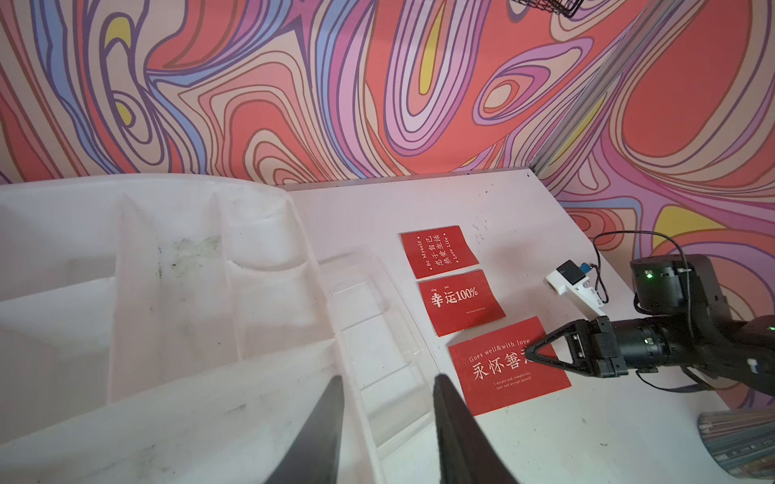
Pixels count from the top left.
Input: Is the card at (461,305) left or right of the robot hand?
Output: right
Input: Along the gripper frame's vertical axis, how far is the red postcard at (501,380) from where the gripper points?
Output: down by 295 millimeters
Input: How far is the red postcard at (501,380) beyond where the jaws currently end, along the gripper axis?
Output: 225 millimeters
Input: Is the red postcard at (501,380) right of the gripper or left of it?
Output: right
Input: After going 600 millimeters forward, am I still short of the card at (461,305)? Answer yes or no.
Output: no
